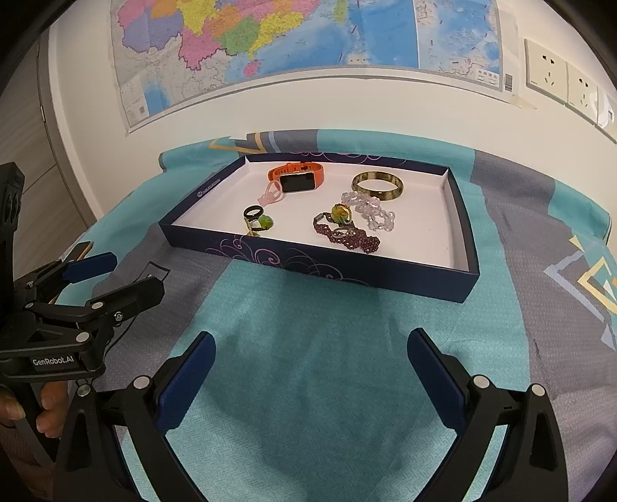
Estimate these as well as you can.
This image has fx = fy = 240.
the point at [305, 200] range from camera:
260 millimetres.
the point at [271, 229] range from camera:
231 millimetres.
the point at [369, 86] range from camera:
273 millimetres.
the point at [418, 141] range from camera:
296 millimetres.
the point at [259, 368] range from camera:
135 millimetres.
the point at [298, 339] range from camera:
147 millimetres.
